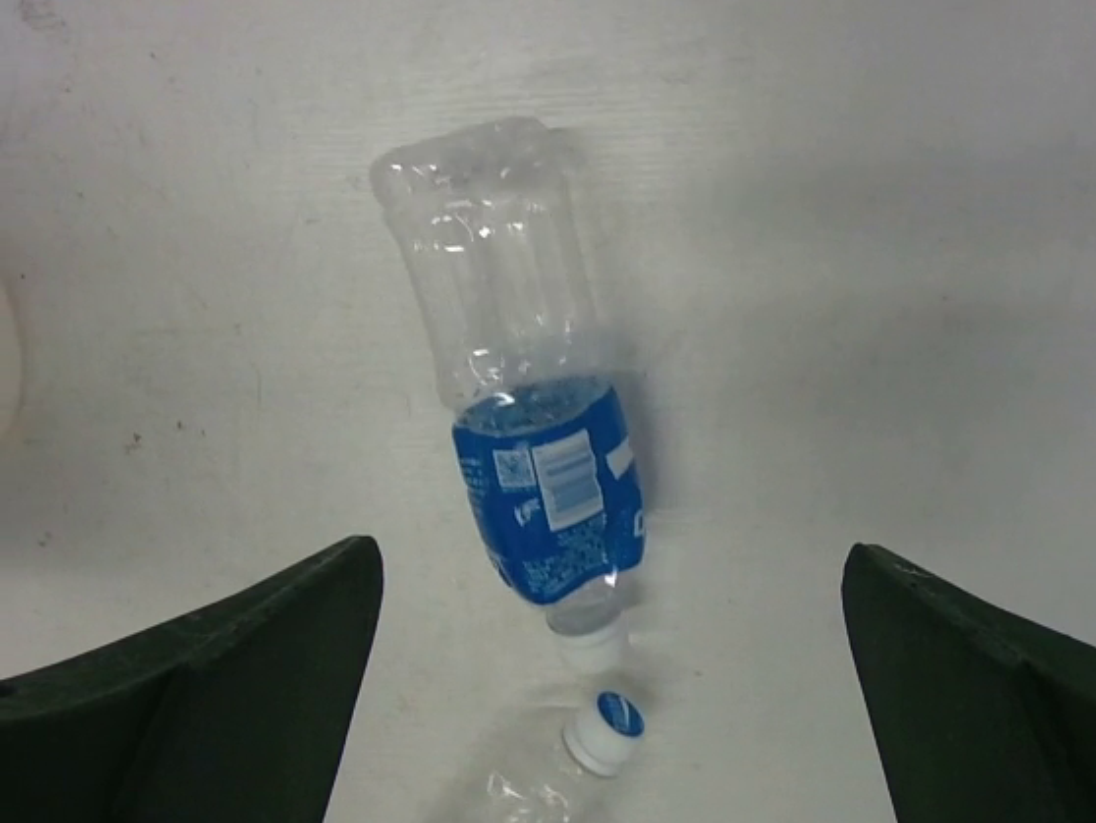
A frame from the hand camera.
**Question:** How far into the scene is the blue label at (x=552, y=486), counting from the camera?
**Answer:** About 26.9 centimetres.

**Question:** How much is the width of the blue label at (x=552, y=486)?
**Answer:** 6.1 centimetres wide.

